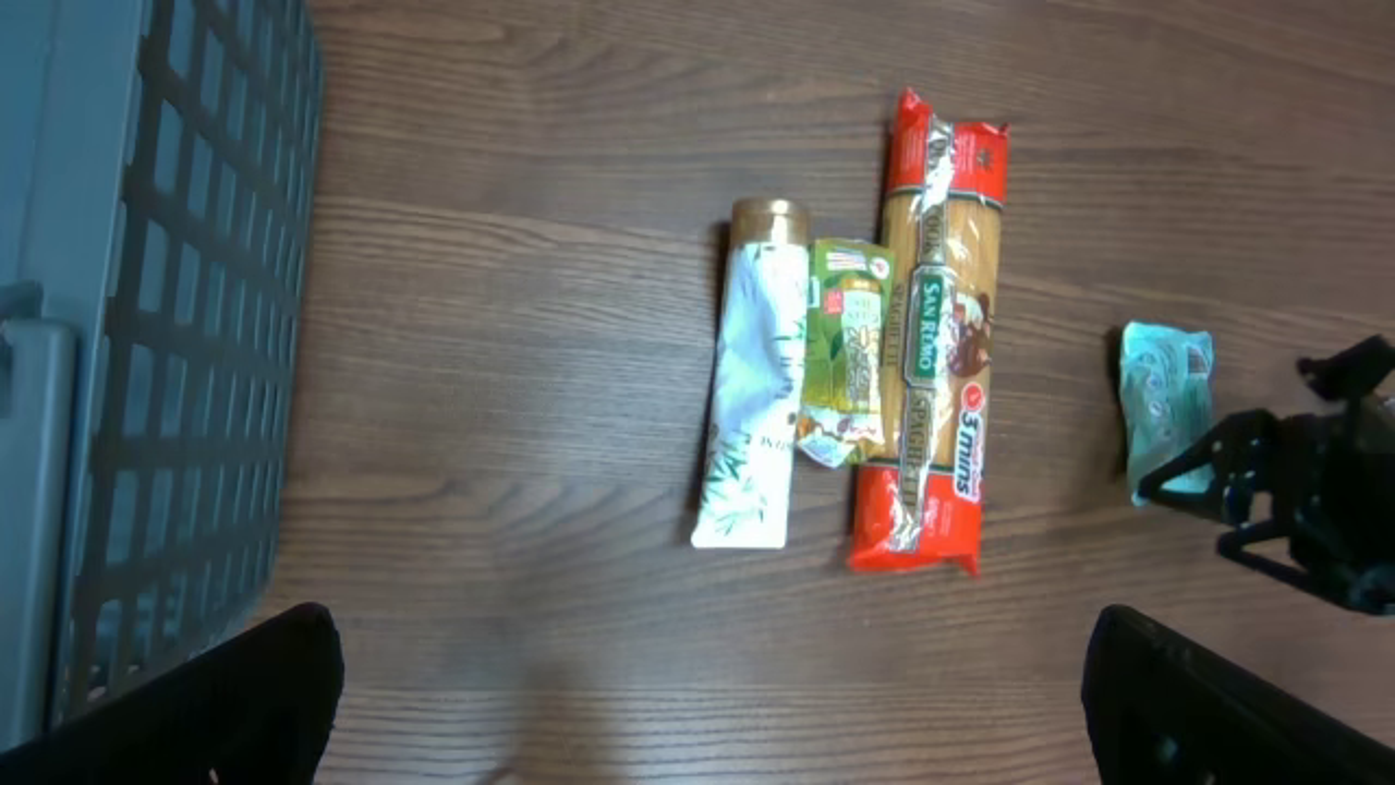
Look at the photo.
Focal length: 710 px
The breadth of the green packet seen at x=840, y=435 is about 4.1 centimeters.
